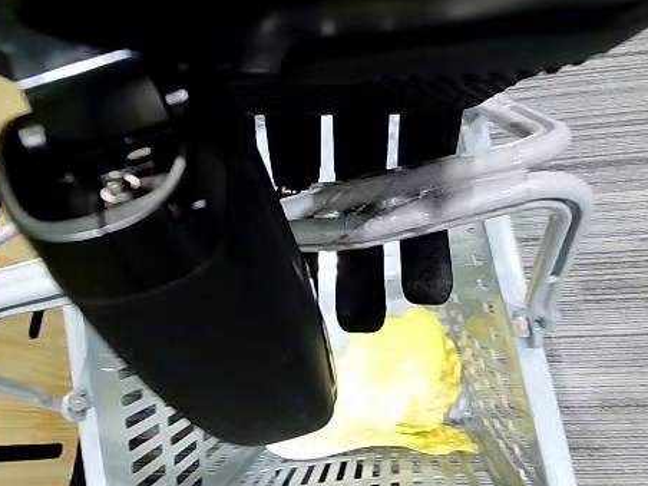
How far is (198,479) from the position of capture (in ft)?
1.13

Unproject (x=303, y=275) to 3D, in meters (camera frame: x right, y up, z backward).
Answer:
(-0.004, -0.006, -0.079)

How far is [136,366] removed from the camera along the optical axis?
71 millimetres

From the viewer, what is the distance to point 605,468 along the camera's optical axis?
1.696ft

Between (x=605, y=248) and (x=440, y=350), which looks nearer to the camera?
(x=440, y=350)

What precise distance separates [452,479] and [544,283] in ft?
0.64

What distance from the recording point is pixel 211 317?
0.214 ft

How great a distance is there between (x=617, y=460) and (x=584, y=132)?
0.48m

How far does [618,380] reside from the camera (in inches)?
21.70

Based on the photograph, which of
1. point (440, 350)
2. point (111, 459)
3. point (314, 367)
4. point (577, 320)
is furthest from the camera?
point (577, 320)

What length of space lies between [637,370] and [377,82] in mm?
661

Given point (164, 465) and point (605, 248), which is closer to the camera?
point (164, 465)

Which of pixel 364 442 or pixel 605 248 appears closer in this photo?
pixel 364 442

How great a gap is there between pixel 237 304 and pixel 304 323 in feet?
0.06

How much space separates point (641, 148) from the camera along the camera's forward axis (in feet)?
2.21

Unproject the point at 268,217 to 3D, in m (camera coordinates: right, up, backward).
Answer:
(-0.009, 0.004, -0.068)

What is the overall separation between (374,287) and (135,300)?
8.8 centimetres

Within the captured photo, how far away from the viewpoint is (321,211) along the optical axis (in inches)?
4.13

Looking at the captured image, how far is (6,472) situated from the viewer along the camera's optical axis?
459 mm

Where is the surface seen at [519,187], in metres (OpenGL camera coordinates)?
(0.049, 0.014, -0.109)

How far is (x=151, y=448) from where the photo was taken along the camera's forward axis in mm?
311

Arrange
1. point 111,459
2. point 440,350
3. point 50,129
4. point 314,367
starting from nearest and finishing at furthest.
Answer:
point 50,129 < point 314,367 < point 111,459 < point 440,350

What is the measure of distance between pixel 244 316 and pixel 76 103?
0.120ft
